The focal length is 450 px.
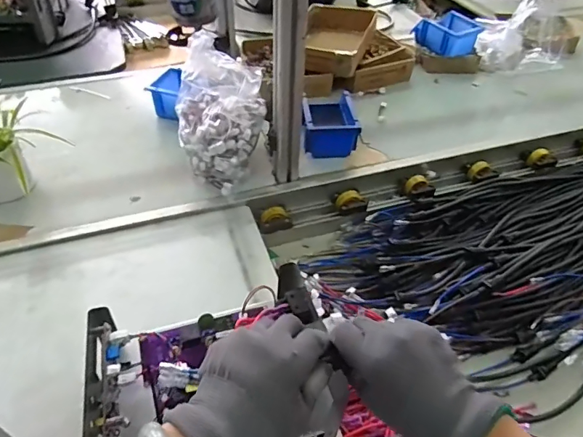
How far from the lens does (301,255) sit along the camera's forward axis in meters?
0.80

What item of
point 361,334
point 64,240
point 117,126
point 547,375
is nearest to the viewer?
point 361,334

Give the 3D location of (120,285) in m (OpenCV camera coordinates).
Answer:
(-0.253, 0.099, 0.662)

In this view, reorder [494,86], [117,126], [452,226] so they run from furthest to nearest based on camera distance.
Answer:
[494,86], [117,126], [452,226]

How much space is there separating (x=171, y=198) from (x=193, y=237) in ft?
0.35

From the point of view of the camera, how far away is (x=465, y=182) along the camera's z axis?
0.90 meters

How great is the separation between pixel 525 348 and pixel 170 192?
0.64 m

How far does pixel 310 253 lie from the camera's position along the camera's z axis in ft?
2.65

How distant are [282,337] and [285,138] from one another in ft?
1.57

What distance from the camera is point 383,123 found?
973 millimetres

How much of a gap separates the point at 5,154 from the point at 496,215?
866 mm

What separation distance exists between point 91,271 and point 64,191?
0.22 metres

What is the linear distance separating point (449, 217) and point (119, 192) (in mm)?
602

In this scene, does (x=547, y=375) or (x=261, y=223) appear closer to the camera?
(x=547, y=375)

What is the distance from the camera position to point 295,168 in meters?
0.83

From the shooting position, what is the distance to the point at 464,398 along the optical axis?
0.34 metres

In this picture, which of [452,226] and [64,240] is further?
[452,226]

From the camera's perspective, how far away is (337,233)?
2.767 ft

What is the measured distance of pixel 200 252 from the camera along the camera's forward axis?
2.370ft

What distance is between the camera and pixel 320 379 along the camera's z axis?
357 millimetres

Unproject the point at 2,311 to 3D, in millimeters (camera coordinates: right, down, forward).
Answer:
(-406, 130, 628)

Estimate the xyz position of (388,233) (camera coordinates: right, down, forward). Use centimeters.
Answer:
(17.6, 2.7, 82.7)

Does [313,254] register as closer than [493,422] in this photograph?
No
